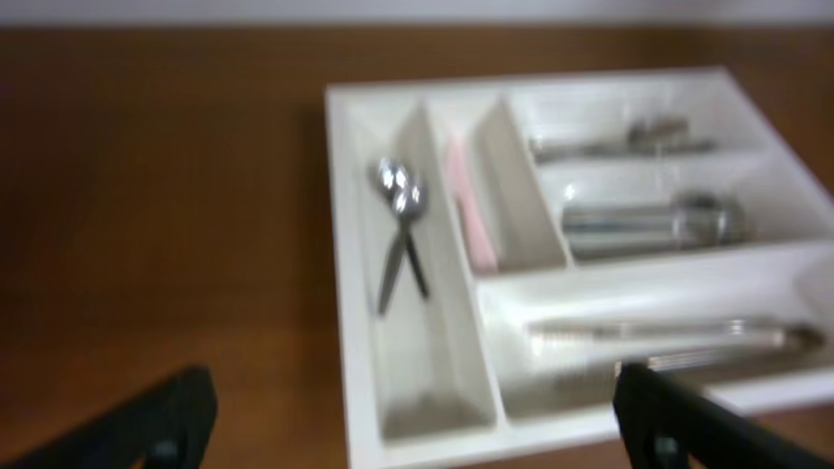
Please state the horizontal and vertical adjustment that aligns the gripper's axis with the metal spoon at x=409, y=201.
left: 0.008 m, down: 0.068 m

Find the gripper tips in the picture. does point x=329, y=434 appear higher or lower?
lower

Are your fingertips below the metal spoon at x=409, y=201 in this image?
yes

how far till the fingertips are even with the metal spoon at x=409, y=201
0.284 m

